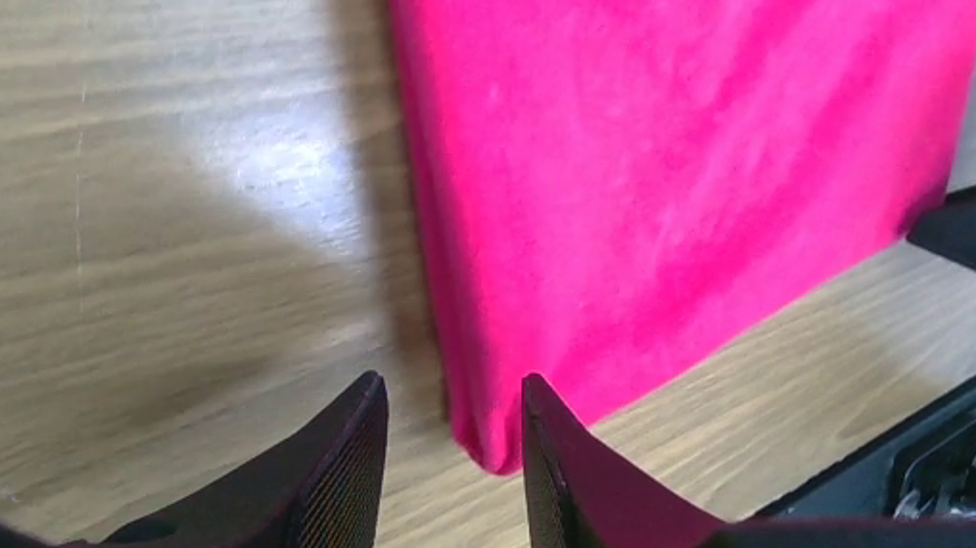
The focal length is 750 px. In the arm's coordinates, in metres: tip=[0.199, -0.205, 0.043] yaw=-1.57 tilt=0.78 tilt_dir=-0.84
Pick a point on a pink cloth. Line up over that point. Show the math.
Pink cloth: at (691, 45)
Where the gripper would land: (372, 336)
Error right in the image: about 0.089 m
Error up in the image: about 0.061 m
Image right, in the arm's axes = (cos(yaw), sin(yaw)) = (cos(-1.57), sin(-1.57)) = (0.001, -1.000)
Image up, in the arm's axes = (-sin(yaw), cos(yaw)) = (1.000, 0.001)
Move = error right * image right + error up * image up = 0.089 * (0.001, -1.000) + 0.061 * (1.000, 0.001) = (0.061, -0.089) m
Goal = tip + move = (0.199, -0.205) + (0.061, -0.089) = (0.260, -0.294) m
Distance to move = sqrt(0.061^2 + (-0.089)^2) = 0.108 m
Already lined up (within 0.02 m)? 0.108 >= 0.02, so no
